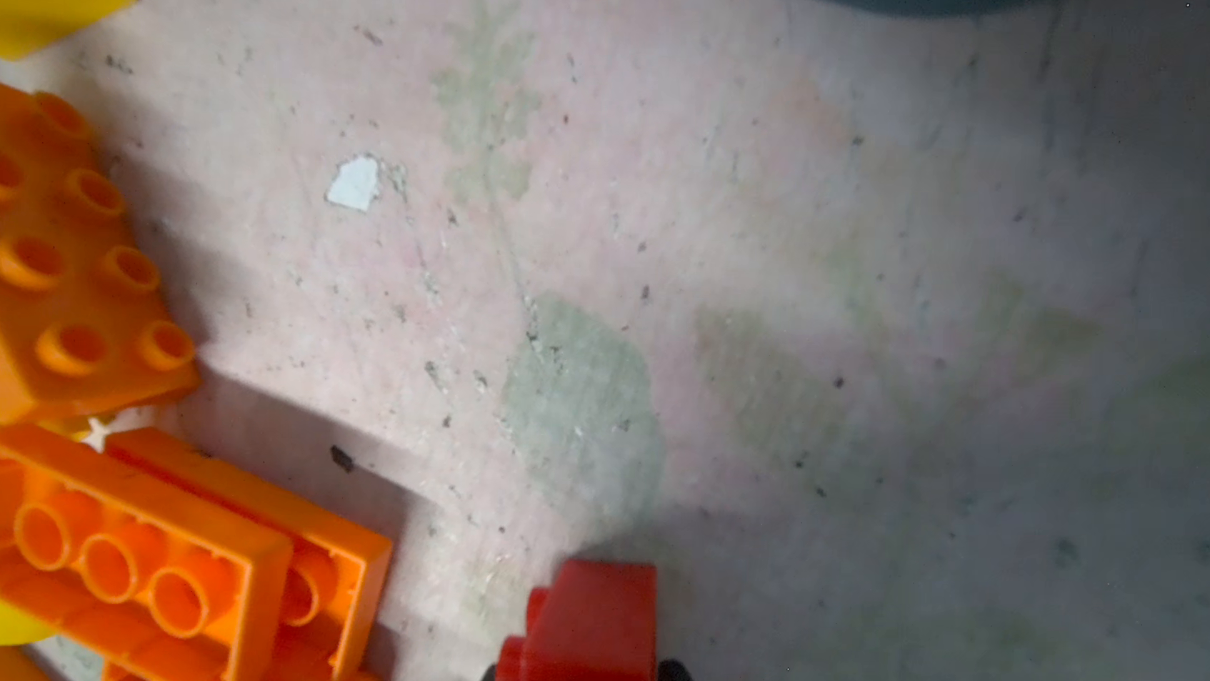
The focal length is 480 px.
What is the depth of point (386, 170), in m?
0.097
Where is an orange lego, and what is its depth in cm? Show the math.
Pixel: (173, 602)
Endpoints: (78, 641), (152, 477)
Size in pixels = √((152 - 78)² + (641 - 477)²) = 180 px
Physical size ≈ 3.4 cm
Depth = focal length × physical size / size in pixels = 480 × 3.4 / 180 = 9.1 cm
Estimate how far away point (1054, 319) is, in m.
0.079
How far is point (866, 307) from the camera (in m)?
0.084
